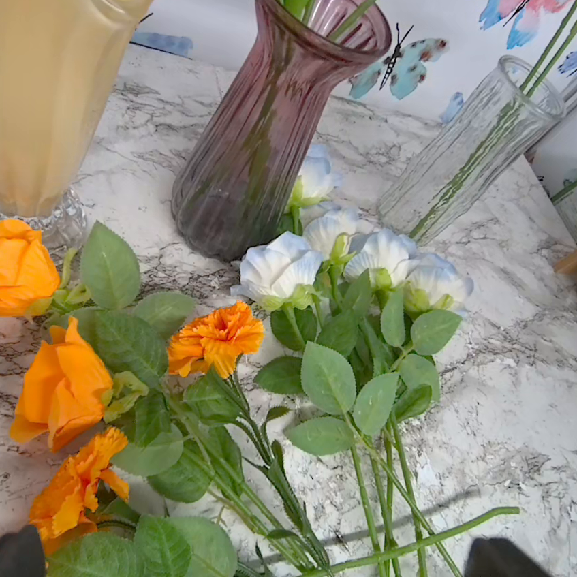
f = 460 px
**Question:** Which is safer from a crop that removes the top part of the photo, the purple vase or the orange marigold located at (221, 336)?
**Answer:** the orange marigold

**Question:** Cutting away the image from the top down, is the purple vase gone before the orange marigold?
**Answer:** yes

